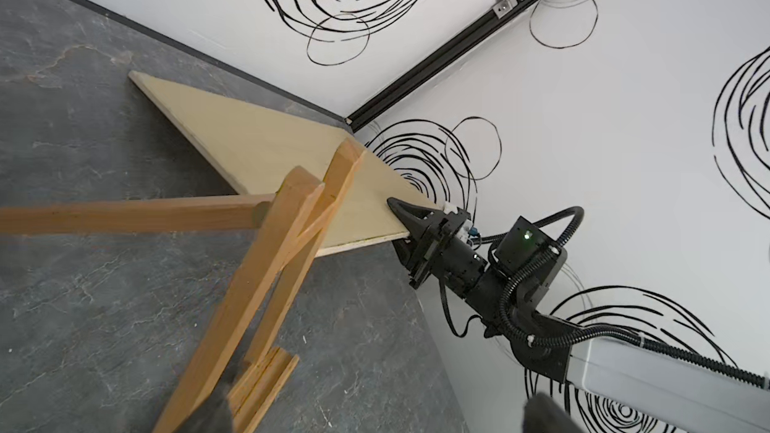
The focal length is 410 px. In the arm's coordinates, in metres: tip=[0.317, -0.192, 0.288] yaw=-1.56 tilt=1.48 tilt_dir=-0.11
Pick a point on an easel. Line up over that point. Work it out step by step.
Easel: pixel (253, 278)
Spot straight below the gripper: below the image
Gap right in the image ≈ 0.005 m
Gap up in the image ≈ 0.082 m
Image right, in the arm's axes = (cos(yaw), sin(yaw)) = (cos(-1.56), sin(-1.56)) = (0.011, -1.000)
Image up, in the arm's axes = (-sin(yaw), cos(yaw)) = (1.000, 0.011)
Move = gap right * image right + gap up * image up = 0.005 * (0.011, -1.000) + 0.082 * (1.000, 0.011) = (0.082, -0.004) m
New position = tip + move = (0.317, -0.192) + (0.082, -0.004) = (0.399, -0.196) m
Length of the move = sqrt(0.082^2 + (-0.004)^2) = 0.082 m
Already lined up (within 0.02 m)? 0.082 >= 0.02, so no
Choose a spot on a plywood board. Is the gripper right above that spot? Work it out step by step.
Plywood board: pixel (266, 142)
Spot straight below the gripper: below the image
Gap right in the image ≈ 0.041 m
Gap up in the image ≈ 0.359 m
Image right, in the arm's axes = (cos(yaw), sin(yaw)) = (cos(-1.56), sin(-1.56)) = (0.011, -1.000)
Image up, in the arm's axes = (-sin(yaw), cos(yaw)) = (1.000, 0.011)
Move = gap right * image right + gap up * image up = 0.041 * (0.011, -1.000) + 0.359 * (1.000, 0.011) = (0.359, -0.037) m
New position = tip + move = (0.317, -0.192) + (0.359, -0.037) = (0.676, -0.229) m
Length of the move = sqrt(0.359^2 + (-0.037)^2) = 0.361 m
Lined up (within 0.02 m)? 0.361 >= 0.02, so no
